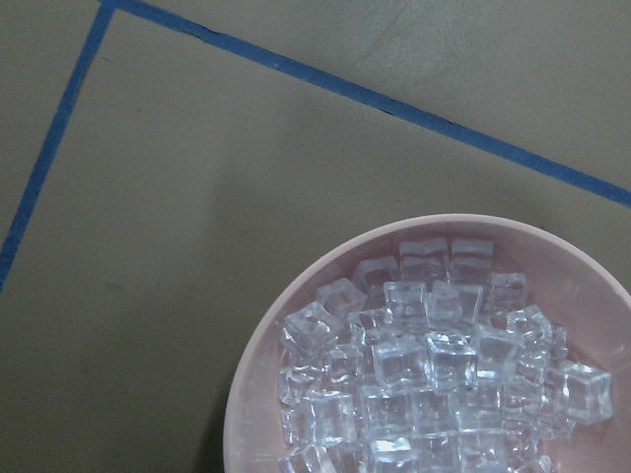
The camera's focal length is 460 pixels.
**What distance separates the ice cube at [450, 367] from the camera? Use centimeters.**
23.8 centimeters

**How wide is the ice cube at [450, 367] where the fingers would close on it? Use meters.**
0.025 meters

